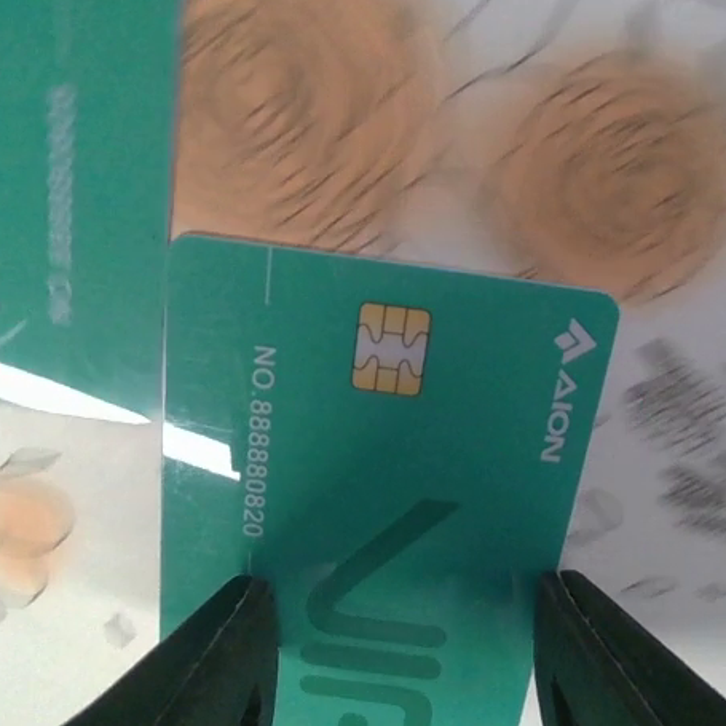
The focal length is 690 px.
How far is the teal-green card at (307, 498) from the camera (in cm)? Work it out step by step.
Real size ≈ 5.1 cm
Opposite edges: (165, 479), (564, 535)
Size in the image = √((564 - 165)² + (535 - 479)²) = 403 px
Distance = focal length × real size / size in the image = 690 × 5.1 / 403 = 8.7 cm
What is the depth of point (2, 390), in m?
0.083
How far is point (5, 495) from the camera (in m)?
0.088
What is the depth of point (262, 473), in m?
0.085
